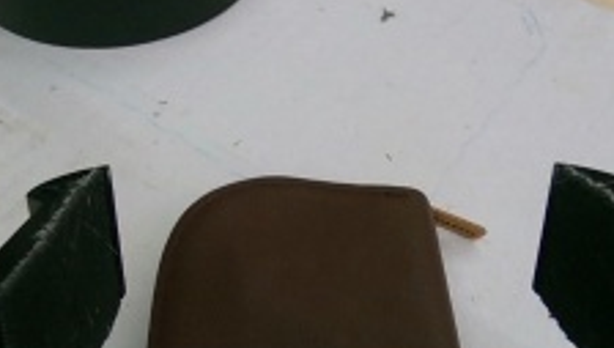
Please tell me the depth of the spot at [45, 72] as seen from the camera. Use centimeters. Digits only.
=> 26.7
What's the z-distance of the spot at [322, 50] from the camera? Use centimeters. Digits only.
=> 28.9
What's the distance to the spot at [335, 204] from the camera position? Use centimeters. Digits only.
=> 18.9
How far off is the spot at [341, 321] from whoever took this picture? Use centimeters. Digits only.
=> 16.2
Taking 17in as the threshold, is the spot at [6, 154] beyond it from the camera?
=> No.
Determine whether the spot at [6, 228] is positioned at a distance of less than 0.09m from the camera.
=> No.
